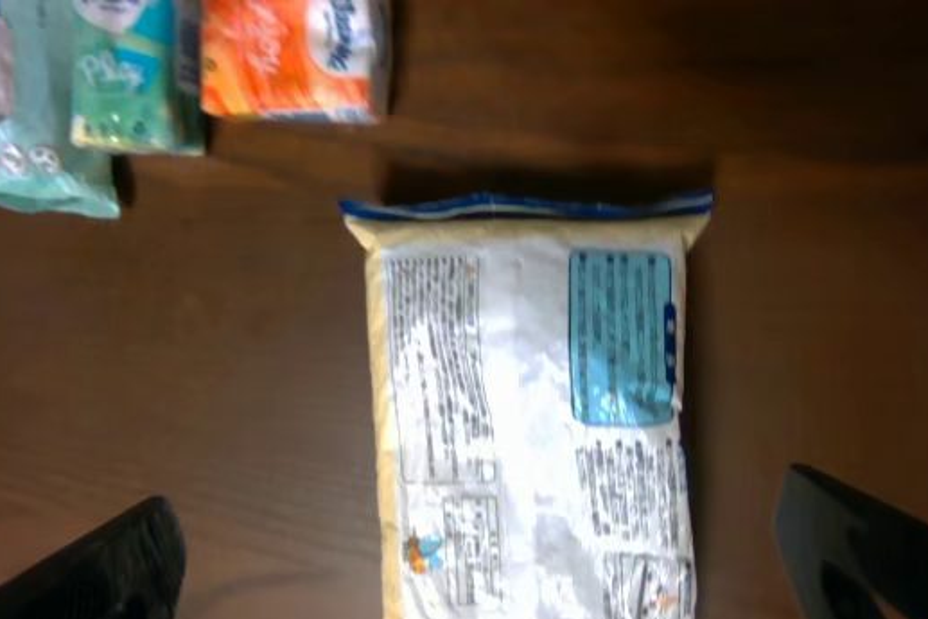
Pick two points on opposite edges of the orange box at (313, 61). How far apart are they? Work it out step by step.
Real size ~ 7.3 cm
Edge pixels: (203, 61), (388, 61)
Size in the image = 388 - 203 = 185 px
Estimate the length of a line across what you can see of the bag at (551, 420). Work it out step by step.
Real size ~ 10.5 cm
Edge pixels: (375, 423), (677, 418)
Size in the image = sqrt((677 - 375)**2 + (423 - 418)**2) = 302 px
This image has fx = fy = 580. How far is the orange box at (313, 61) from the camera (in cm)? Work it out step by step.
Depth = focal length * real size / size in the image = 580 * 7.3 / 185 = 22.9 cm
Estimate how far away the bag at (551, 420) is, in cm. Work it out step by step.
Depth = focal length * real size / size in the image = 580 * 10.5 / 302 = 20.2 cm
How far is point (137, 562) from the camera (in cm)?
8.3
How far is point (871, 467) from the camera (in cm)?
21.5
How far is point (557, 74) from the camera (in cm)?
22.6
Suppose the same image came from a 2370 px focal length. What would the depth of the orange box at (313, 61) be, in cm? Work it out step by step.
Depth = focal length * real size / size in the image = 2370 * 7.3 / 185 = 93.5 cm
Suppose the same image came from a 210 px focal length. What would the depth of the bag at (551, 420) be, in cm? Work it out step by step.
Depth = focal length * real size / size in the image = 210 * 10.5 / 302 = 7.3 cm
